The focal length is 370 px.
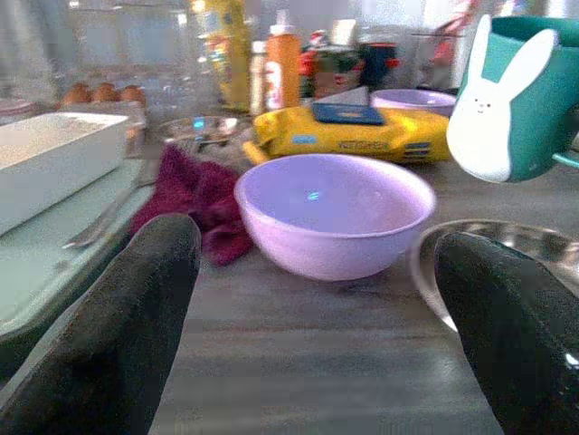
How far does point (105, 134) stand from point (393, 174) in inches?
10.82

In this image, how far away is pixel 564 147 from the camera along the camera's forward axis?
0.234 metres

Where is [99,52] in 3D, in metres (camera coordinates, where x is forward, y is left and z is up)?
(0.700, 0.370, 0.312)

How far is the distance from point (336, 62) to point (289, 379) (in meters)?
0.537

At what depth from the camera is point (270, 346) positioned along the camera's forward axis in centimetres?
20.1

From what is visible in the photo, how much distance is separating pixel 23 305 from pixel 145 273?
0.177 m

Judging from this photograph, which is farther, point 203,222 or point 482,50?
point 203,222

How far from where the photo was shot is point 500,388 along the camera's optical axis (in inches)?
2.81

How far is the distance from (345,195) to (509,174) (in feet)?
0.385

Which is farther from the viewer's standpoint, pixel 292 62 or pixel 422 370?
pixel 292 62

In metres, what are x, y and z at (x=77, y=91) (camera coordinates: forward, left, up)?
(0.622, 0.367, 0.212)

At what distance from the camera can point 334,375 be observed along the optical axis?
0.185 metres

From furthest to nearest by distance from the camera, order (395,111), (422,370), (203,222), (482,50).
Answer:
(395,111), (203,222), (482,50), (422,370)

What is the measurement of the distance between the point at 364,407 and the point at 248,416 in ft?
0.175

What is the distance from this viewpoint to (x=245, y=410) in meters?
0.168

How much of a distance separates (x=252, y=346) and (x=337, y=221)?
4.98 inches

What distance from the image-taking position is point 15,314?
0.191 metres

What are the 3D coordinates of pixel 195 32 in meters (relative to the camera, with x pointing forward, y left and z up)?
(0.650, 0.173, 0.325)

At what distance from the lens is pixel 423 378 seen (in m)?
0.184

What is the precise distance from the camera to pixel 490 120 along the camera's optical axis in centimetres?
23.9

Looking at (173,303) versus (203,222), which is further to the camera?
(203,222)

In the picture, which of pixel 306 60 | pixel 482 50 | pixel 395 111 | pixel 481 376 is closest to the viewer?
pixel 481 376

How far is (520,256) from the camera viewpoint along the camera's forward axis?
7.8cm
